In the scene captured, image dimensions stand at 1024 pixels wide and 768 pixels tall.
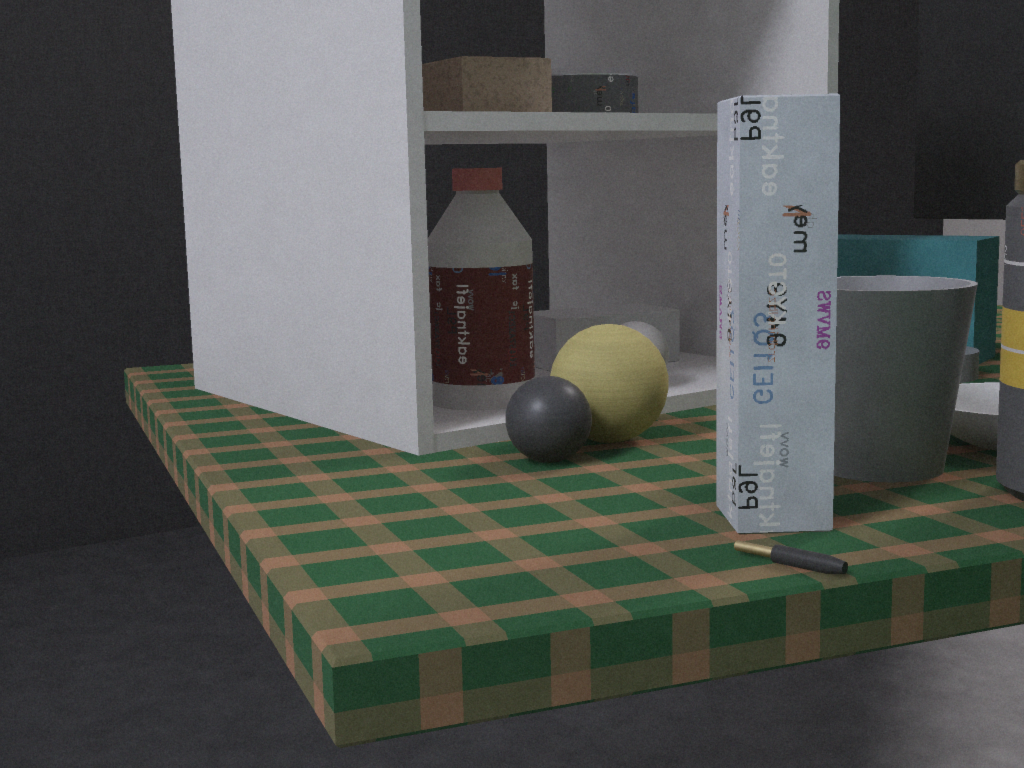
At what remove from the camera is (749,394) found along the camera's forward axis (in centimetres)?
53.5

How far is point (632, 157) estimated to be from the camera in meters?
1.029

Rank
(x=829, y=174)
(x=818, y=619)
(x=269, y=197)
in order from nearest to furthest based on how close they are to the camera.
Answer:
(x=818, y=619) → (x=829, y=174) → (x=269, y=197)

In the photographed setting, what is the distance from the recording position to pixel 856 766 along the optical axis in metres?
1.873

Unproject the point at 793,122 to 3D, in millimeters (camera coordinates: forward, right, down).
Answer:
(518, 111, -103)

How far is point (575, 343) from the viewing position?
0.714 metres

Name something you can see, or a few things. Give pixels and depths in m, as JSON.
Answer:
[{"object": "box", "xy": [488, 84], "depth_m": 0.759}, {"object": "cup", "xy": [898, 374], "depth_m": 0.612}]

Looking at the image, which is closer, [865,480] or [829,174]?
[829,174]

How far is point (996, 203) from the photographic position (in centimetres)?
113.1

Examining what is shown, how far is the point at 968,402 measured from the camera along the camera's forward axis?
2.450ft

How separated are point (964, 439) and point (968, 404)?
0.058 meters

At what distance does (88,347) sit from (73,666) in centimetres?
94.3

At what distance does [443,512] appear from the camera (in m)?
0.591

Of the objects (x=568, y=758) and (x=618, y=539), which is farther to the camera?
(x=568, y=758)

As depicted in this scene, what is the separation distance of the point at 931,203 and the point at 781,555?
0.763 meters

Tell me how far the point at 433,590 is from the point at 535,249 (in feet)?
10.599

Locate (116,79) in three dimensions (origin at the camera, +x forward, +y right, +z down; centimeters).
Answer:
(299.9, -89.9, -69.2)

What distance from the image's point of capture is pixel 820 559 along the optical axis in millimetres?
489
